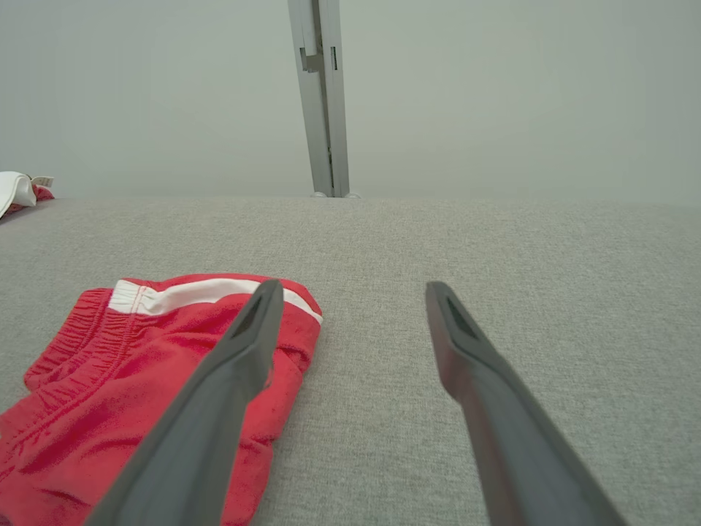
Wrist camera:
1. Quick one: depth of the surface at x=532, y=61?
About 57.3 centimetres.
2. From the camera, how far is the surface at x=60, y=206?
About 47.7 centimetres.
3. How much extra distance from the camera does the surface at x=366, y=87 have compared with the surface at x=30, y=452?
About 47.6 centimetres.
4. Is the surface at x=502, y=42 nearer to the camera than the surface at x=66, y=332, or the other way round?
The surface at x=66, y=332.
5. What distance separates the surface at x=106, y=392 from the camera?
About 16.0 centimetres.
